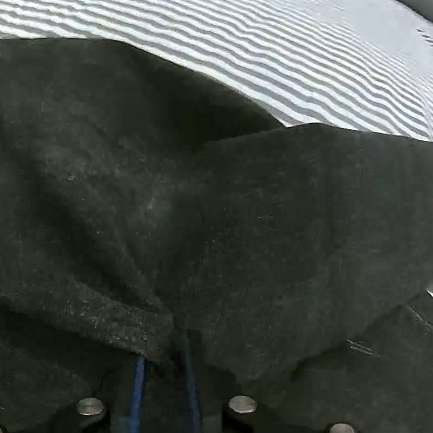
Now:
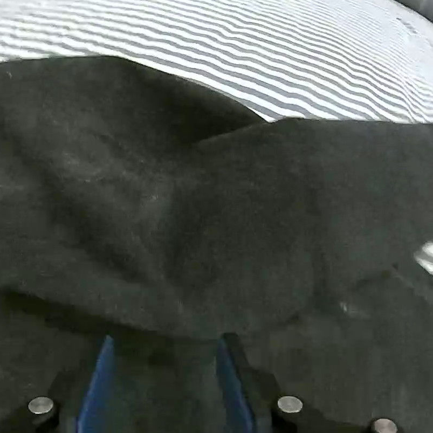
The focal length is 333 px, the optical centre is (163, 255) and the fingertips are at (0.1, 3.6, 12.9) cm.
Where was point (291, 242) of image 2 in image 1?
[301, 263]
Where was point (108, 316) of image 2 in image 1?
[89, 333]
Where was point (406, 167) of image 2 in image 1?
[424, 188]
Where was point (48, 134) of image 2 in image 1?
[37, 122]
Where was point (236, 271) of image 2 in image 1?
[239, 293]
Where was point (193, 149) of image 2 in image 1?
[200, 150]
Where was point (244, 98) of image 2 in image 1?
[257, 98]
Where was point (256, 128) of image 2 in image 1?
[271, 133]
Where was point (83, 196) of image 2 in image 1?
[69, 192]
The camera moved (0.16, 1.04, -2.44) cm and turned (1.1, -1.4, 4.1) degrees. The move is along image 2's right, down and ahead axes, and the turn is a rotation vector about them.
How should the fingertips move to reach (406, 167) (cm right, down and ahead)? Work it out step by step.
Match in image 1: (424, 188)
Lens distortion: too large to triangulate
Depth ≈ 22.2 cm
Right of the camera ≈ 20.9 cm
Down from the camera ≈ -7.6 cm
Offset = (right, down, depth) - fingertips = (20.9, -7.6, 22.2) - (0.1, 3.6, 12.9) = (20.8, -11.2, 9.3) cm
Between the fingers? no
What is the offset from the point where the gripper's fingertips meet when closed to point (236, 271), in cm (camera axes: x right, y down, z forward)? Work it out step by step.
Match in image 1: (239, 293)
Lens distortion: small
With the camera's turn undone = (239, 293) rotated by (-1.1, 1.4, -4.1) degrees = (251, 294)
Parallax in y = 294 - 271 = 23 px
Pixels from centre = 294 - 255 = 39 px
Depth = (focal length * move down - pixels from centre * move ahead) / parallax = (333 * 1.04 - 39 * (-2.44)) / 23 = (346.32 - (-95.16)) / 23 = 441.48 / 23 = 19.2 cm
Right of the camera = (x - centre x) * depth / focal length = (236 - 163) * 19.2 / 333 = 4.2 cm
Down from the camera = (y - centre y) * depth / focal length = (271 - 255) * 19.2 / 333 = 0.9 cm
Offset = (right, down, depth) - fingertips = (4.2, 0.9, 19.2) - (0.1, 3.6, 12.9) = (4.1, -2.7, 6.3) cm
Between the fingers? no
